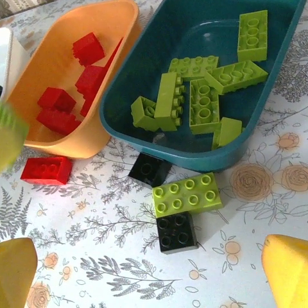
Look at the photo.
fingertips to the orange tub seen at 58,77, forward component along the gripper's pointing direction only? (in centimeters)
around 36.1 centimeters
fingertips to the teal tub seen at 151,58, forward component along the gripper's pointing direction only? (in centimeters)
around 27.1 centimeters
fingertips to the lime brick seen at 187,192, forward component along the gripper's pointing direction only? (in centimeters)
around 13.4 centimeters
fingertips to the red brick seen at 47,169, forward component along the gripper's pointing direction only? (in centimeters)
around 21.6 centimeters
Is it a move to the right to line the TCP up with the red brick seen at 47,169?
no
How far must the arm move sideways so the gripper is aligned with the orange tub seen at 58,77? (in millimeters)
left 144 millimeters
